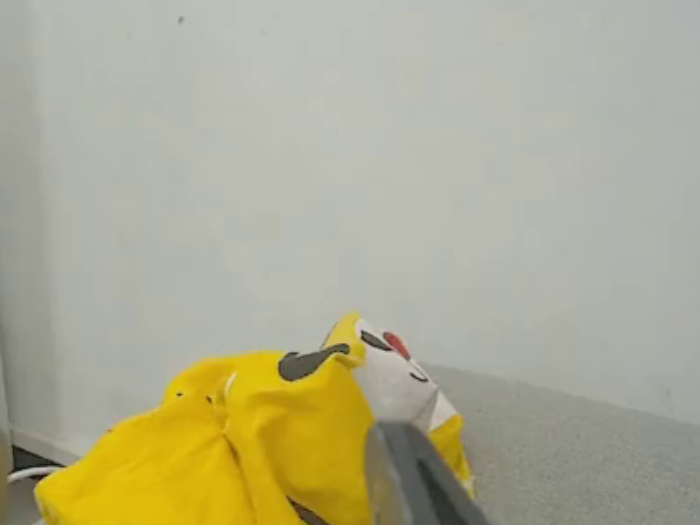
Query: Looking at this photo, would you say the surface at (333, 407) is nearer to the camera than the surface at (643, 522)? True or false?
Result: true
Query: In the actual world, the surface at (673, 466) is how far from the surface at (643, 522)?
Result: roughly 0.065m
Query: depth of the surface at (195, 275)
Result: Its depth is about 0.912m.
Query: How long would a straight line from the surface at (358, 159) to the surface at (195, 275) be?
Result: They're about 0.232m apart.
Query: Estimate the distance between the camera and the surface at (103, 380).
Result: The depth is 1.026m.
